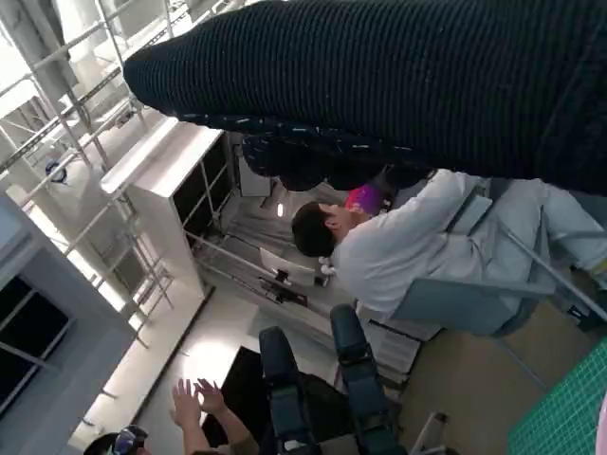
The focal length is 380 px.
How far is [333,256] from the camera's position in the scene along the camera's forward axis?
141.4cm

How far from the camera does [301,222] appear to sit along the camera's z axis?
146.3cm

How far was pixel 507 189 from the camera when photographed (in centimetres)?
138.0

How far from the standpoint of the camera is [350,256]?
131.0 centimetres

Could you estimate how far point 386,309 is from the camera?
1.334 meters

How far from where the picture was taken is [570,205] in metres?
1.267

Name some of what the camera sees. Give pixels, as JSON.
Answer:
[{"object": "glove", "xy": [398, 85]}]

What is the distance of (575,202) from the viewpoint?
1.270 metres
